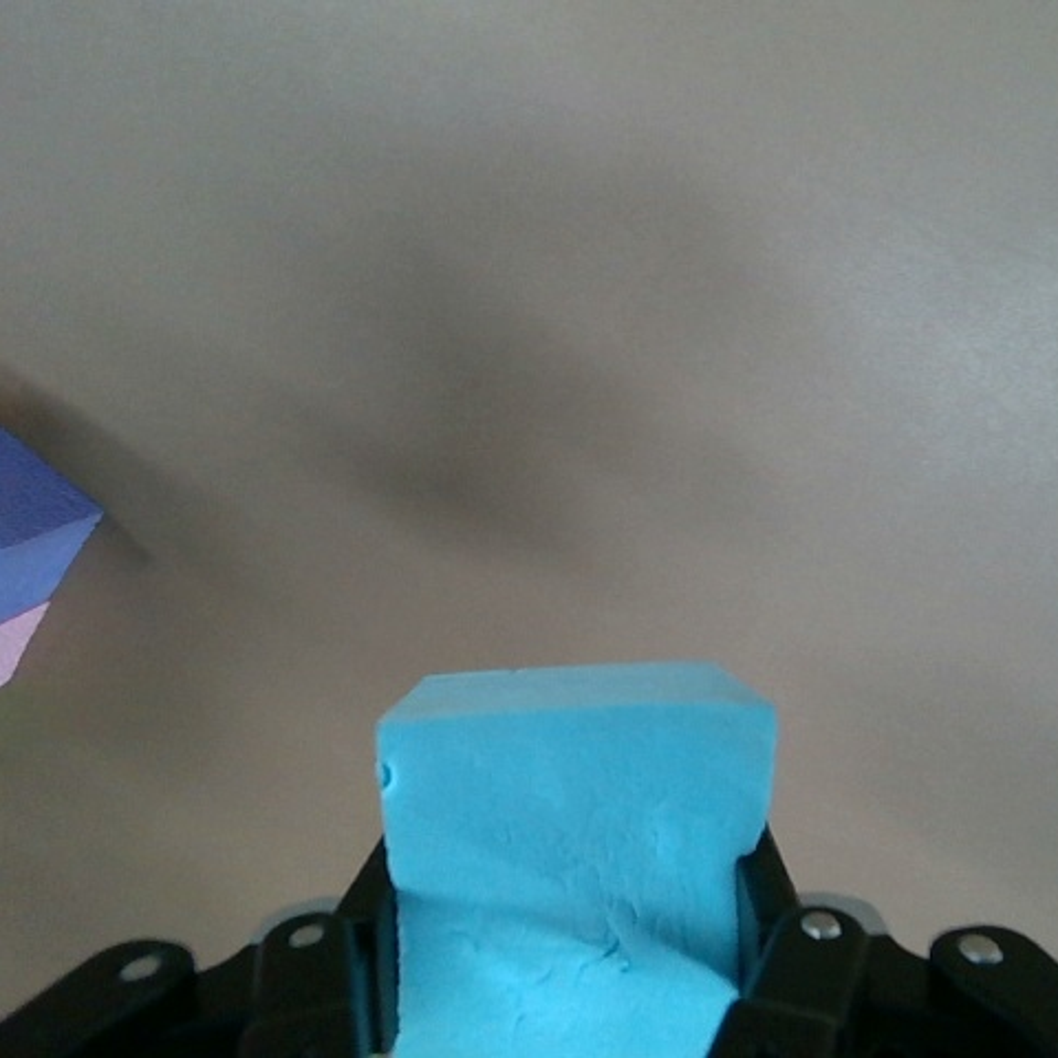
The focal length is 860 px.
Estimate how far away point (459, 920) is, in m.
0.128
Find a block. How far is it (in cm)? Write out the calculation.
Position in the image: (576, 810)
Endpoints: (391, 860), (735, 860)
Size in pixels = 735 - 391 = 344 px
True size ≈ 5.3 cm
Depth = focal length × true size / size in pixels = 860 × 5.3 / 344 = 13.2 cm
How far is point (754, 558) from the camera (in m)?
0.362
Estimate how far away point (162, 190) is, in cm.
34.9
